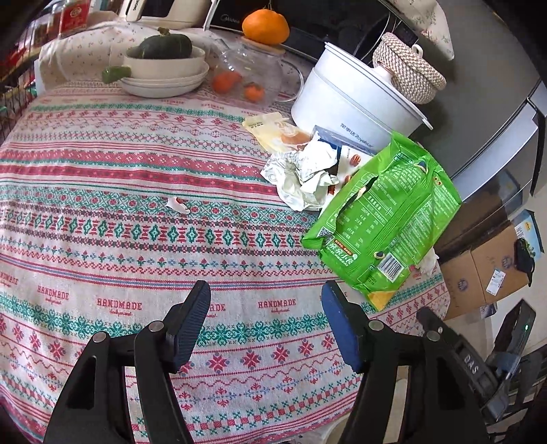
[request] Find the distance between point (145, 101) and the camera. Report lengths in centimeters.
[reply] 26.5
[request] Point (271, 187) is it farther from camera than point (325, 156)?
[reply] Yes
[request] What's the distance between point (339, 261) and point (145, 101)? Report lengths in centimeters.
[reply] 38.5
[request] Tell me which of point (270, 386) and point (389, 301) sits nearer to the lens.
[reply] point (270, 386)
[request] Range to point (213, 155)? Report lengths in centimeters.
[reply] 26.2
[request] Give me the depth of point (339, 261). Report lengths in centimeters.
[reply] 23.8
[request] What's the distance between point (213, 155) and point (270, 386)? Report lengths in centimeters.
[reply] 27.2
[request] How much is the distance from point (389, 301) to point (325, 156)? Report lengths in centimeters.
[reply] 21.7
